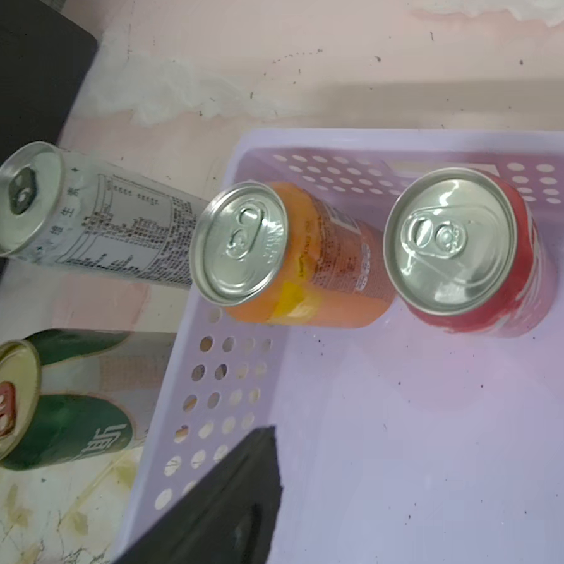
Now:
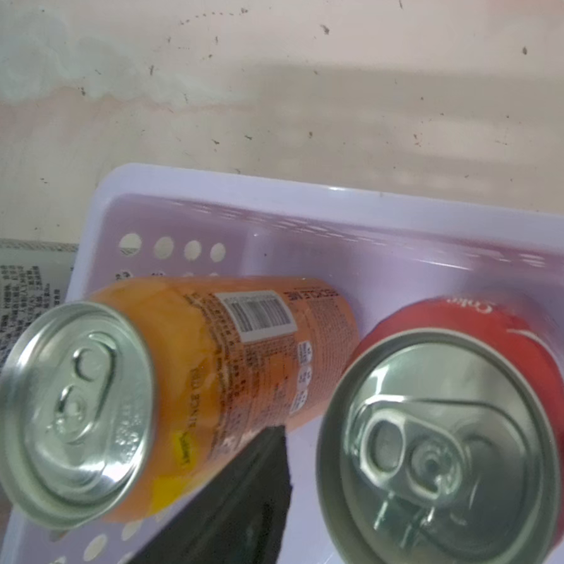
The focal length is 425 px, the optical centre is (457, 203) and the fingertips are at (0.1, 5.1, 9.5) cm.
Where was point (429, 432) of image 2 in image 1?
[446, 222]
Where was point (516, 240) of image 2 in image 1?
[502, 148]
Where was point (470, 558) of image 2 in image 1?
[468, 284]
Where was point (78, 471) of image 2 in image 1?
[237, 276]
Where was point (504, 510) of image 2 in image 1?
[487, 259]
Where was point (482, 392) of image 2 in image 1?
[476, 199]
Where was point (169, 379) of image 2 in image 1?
[294, 223]
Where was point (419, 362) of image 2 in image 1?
[441, 190]
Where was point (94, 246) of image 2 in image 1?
[232, 180]
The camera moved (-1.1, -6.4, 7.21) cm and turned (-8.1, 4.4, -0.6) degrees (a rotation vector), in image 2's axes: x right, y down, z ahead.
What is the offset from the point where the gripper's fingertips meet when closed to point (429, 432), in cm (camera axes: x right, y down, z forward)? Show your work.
Same point in image 1: (446, 222)
Lens distortion: small
With the camera's turn undone = (446, 222) rotated by (8.1, -4.4, 0.6) degrees = (413, 161)
Shift in y = 161 − 432 = -271 px
Pixels from centre = 161 − 203 = -42 px
Depth = (focal length × move down − pixels from centre × move ahead) / shift = (425 × (-6.4) − (-42) × 7.21) / (-271) = (-2720 − (-302.82)) / (-271) = -2417.18 / (-271) = 8.9 cm
Right of the camera ≈ -0.6 cm
Down from the camera ≈ 4.5 cm
From the fingertips = (right, down, depth) − fingertips = (-0.6, 4.5, 8.9) − (0.1, 5.1, 9.5) = (-0.7, -0.6, -0.6) cm
Between the fingers? yes
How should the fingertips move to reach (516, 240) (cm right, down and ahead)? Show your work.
Same point in image 1: (502, 148)
Lens distortion: small
With the camera's turn undone = (502, 148) rotated by (8.1, -4.4, 0.6) degrees = (471, 86)
Shift in y = 86 − 240 = -154 px
Pixels from centre = 86 − 203 = -117 px
Depth = (focal length × move down − pixels from centre × move ahead) / shift = (425 × (-6.4) − (-117) × 7.21) / (-154) = (-2720 − (-843.57)) / (-154) = -1876.43 / (-154) = 12.2 cm
Right of the camera = (x − centre x) × depth / focal length = (516 − 457) × 12.2 / 425 = 1.7 cm
Down from the camera = (y − centre y) × depth / focal length = (240 − 203) × 12.2 / 425 = 1.1 cm
From the fingertips = (right, down, depth) − fingertips = (1.7, 1.1, 12.2) − (0.1, 5.1, 9.5) = (1.6, -4.0, 2.7) cm
Between the fingers? no
